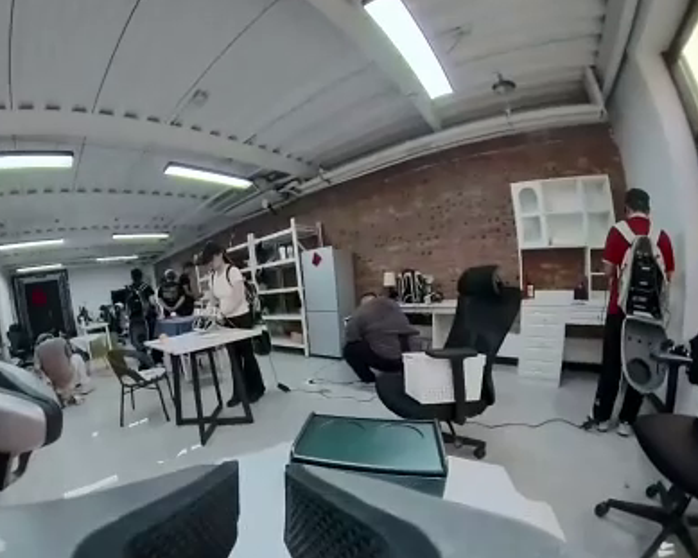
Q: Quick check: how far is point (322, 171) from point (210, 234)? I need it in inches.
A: Approx. 113.3 inches.
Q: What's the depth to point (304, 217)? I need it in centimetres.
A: Approx. 429.7 centimetres.
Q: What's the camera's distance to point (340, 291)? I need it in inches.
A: Approx. 138.0 inches.
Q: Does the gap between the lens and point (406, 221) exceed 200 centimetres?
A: Yes.
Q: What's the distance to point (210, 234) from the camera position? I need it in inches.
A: Approx. 203.3 inches.
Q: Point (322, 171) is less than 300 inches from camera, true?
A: Yes.
